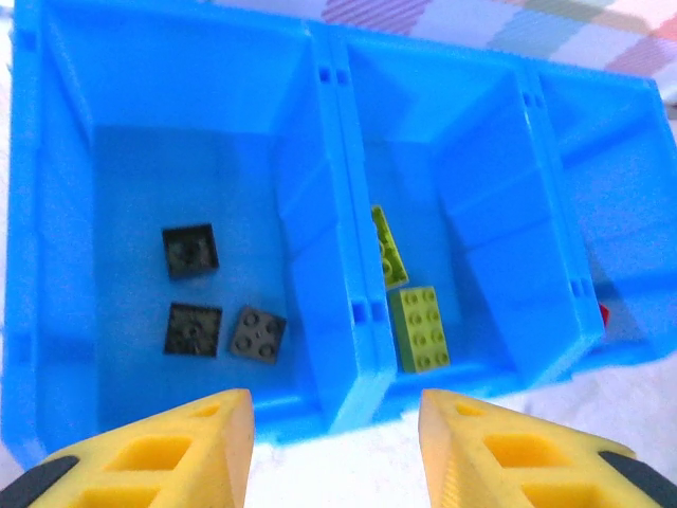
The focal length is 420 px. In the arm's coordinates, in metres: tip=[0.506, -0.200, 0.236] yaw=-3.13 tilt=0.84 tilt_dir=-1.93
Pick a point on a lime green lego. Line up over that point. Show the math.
Lime green lego: at (421, 343)
Going straight down, the gripper lands at: (218, 397)
Offset right in the picture ≈ 0.144 m
Offset up in the picture ≈ 0.036 m
Picture right, in the arm's axes = (cos(yaw), sin(yaw)) = (cos(-3.13), sin(-3.13)) = (-1.000, -0.012)
Picture up, in the arm's axes = (-sin(yaw), cos(yaw)) = (0.012, -1.000)
Move = offset right × picture right + offset up × picture up = 0.144 × (-1.000, -0.012) + 0.036 × (0.012, -1.000) = (-0.144, -0.038) m
Target = tip + move = (0.506, -0.200) + (-0.144, -0.038) = (0.362, -0.238) m
Distance to move = √((-0.144)² + (-0.038)²) = 0.149 m
Lined up before the move (within 0.02 m)? 0.149 ≥ 0.02, so no
